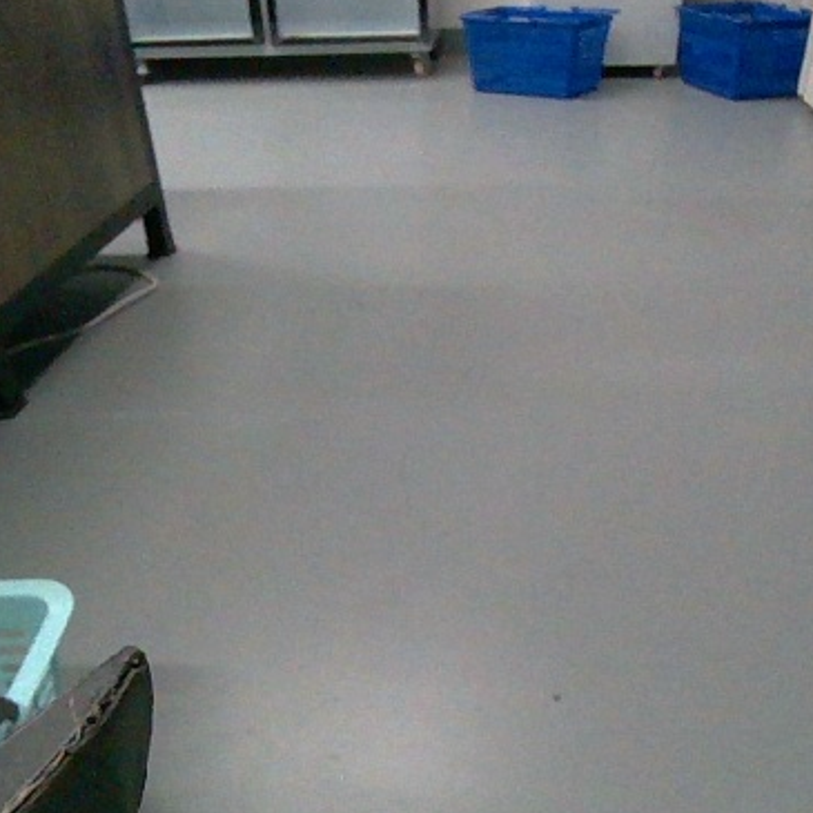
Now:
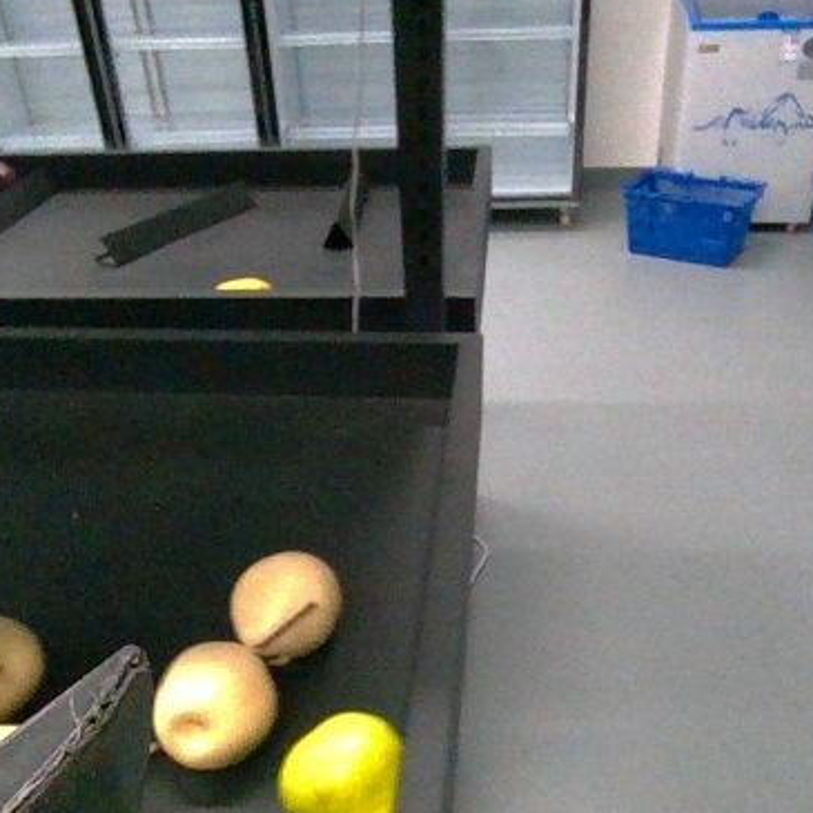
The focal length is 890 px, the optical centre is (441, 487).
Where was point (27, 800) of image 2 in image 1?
on the gripper
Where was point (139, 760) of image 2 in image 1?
on the gripper
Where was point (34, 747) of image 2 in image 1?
on the gripper
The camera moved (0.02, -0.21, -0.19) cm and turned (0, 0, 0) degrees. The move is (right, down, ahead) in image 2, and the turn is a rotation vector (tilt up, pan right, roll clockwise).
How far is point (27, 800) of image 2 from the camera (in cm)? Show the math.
Match in image 1: it moves with the camera, so can't triangulate
Depth ≈ 7.4 cm
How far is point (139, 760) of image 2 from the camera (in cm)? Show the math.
Match in image 1: it moves with the camera, so can't triangulate
Depth ≈ 9.5 cm
